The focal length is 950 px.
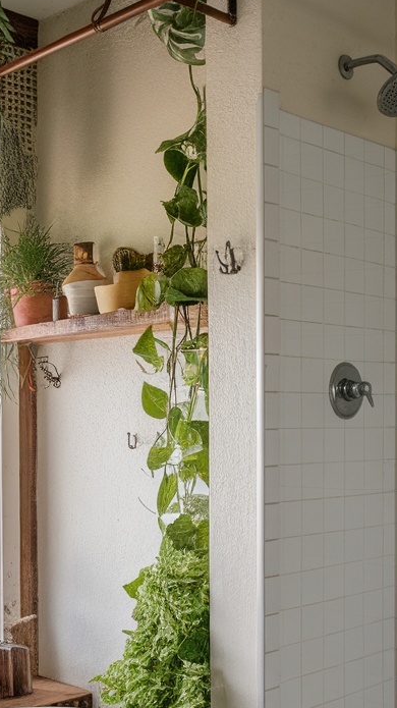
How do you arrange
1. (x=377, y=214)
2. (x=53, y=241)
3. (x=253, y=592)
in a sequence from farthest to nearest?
(x=53, y=241)
(x=377, y=214)
(x=253, y=592)

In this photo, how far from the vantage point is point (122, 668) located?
8.21ft

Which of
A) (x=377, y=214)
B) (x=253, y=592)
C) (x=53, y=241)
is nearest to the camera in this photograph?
(x=253, y=592)

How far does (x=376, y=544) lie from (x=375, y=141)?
1173 millimetres

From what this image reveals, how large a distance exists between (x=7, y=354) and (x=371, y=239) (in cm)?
133

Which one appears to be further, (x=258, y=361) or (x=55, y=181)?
(x=55, y=181)

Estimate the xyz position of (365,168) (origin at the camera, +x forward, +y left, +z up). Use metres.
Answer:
(2.80, -0.48, 0.52)

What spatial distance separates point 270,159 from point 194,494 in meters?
1.00

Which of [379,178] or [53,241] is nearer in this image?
[379,178]

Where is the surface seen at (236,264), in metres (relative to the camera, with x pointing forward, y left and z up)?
(2.46, -0.10, 0.22)

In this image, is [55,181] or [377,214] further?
[55,181]

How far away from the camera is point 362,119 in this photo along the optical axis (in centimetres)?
281

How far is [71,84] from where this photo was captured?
3.38m

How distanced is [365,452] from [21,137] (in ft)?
5.50

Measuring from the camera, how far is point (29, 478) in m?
3.36

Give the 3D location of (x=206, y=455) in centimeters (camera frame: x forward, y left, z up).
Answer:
(265, -2, -29)

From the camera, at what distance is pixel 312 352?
99.9 inches

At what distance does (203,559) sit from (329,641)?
0.41 meters

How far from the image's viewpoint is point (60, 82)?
3.42 m

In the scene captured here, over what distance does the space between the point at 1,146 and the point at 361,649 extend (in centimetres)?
204

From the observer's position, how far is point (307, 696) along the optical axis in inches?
96.3

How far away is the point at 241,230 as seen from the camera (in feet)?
8.09

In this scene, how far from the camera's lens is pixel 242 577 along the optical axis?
2.39m
